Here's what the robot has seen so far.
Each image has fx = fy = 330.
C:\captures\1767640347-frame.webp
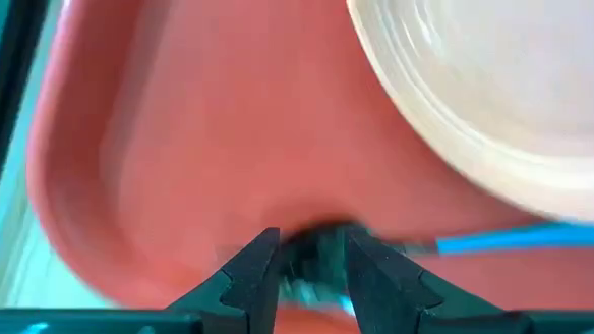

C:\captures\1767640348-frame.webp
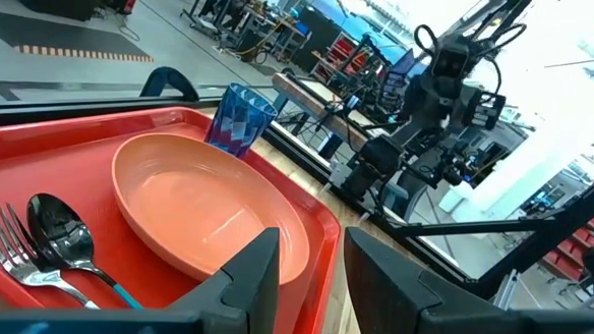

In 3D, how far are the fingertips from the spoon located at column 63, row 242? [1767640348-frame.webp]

0.229 metres

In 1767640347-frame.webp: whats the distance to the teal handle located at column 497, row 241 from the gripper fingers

0.116 metres

